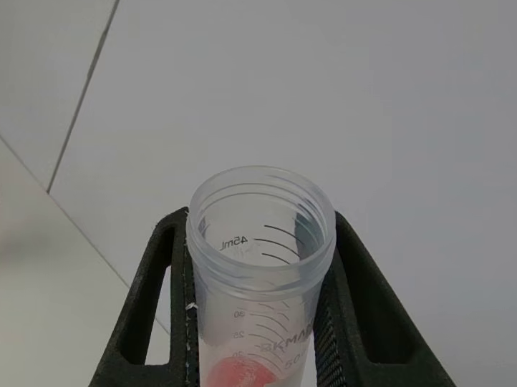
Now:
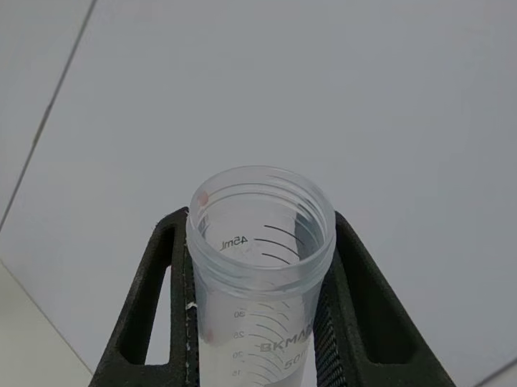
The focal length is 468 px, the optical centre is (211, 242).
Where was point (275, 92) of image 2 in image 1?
[385, 0]
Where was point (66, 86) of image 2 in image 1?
[124, 6]
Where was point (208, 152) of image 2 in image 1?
[296, 79]
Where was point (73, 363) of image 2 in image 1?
hidden
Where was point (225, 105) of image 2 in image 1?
[320, 20]
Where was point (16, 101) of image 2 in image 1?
[68, 28]
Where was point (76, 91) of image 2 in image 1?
[136, 12]
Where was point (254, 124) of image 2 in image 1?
[356, 42]
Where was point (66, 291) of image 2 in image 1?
[129, 237]
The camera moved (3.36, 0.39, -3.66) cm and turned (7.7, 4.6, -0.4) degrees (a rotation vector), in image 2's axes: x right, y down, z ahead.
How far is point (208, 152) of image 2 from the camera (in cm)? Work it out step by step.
In image 1: (296, 79)
Lens distortion: small
Corrected for the turn = (296, 79) rotated by (-7.7, -4.6, 0.4) degrees = (256, 149)
Disparity in x = 256 - 208 = 48 px
Pixels from centre = 256 - 211 = 45 px
Depth = (focal length · move right - pixels from centre · move ahead) / disparity = (468 · 3.36 - 45 · (-3.66)) / 48 = (1572.48 - (-164.7)) / 48 = 1737.18 / 48 = 36.2 cm
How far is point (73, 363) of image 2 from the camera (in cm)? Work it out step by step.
In image 1: hidden, so can't triangulate
Estimated depth ≈ 48.3 cm
